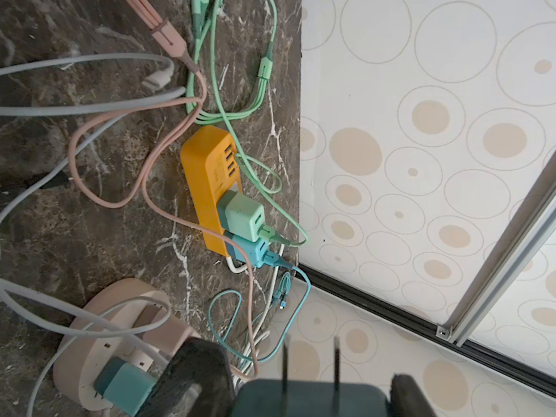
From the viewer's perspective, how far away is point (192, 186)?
37.2 centimetres

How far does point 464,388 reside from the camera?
0.822 metres

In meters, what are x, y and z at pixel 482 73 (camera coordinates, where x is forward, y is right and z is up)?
(0.460, 0.283, 0.174)

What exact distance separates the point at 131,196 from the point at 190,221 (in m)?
0.098

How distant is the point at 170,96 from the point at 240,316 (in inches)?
19.07

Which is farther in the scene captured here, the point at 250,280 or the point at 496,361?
the point at 496,361

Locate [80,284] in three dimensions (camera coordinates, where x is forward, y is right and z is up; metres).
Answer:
(0.291, -0.153, -0.054)

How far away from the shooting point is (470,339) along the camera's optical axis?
2.810 ft

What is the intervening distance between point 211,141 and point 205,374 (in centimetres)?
24.8

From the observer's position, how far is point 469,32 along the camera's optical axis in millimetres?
436

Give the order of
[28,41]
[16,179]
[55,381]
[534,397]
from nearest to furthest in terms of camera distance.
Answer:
1. [28,41]
2. [16,179]
3. [55,381]
4. [534,397]

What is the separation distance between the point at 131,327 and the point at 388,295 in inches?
28.76

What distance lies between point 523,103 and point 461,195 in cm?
18.6

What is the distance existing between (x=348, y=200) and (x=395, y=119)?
224 millimetres

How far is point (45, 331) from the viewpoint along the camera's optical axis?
0.278 m

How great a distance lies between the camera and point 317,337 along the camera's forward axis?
912 millimetres

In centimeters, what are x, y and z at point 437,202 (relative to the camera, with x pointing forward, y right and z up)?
(64.2, 30.2, 1.0)

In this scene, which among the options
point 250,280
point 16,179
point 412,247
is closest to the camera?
point 16,179

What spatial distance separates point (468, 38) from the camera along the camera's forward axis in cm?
44.0

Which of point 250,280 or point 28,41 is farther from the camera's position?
point 250,280

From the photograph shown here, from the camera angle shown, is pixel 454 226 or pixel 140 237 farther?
pixel 454 226

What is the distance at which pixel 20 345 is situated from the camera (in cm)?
26.3

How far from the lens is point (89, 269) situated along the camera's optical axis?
294mm
